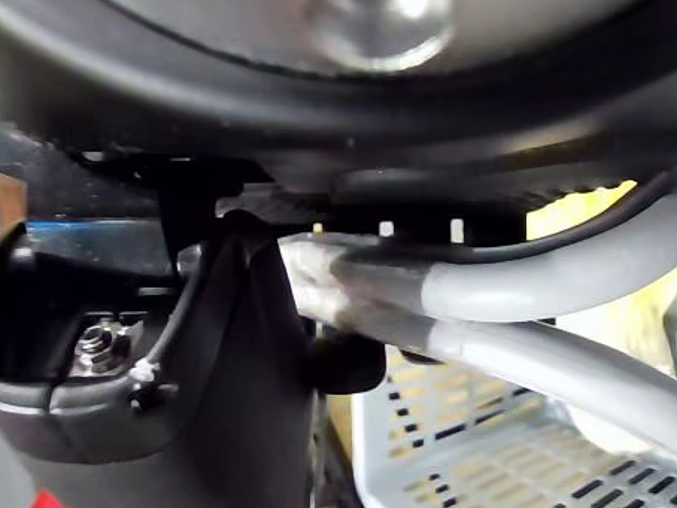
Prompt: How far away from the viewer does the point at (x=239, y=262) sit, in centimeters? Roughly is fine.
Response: 6cm

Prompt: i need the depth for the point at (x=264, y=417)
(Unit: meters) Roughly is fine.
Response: 0.07m

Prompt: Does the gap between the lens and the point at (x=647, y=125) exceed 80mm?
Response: no

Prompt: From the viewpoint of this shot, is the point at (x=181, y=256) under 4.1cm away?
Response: no

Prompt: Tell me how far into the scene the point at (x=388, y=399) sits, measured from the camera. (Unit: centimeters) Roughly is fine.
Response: 30cm

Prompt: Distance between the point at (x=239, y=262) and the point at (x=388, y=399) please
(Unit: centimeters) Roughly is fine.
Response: 26cm

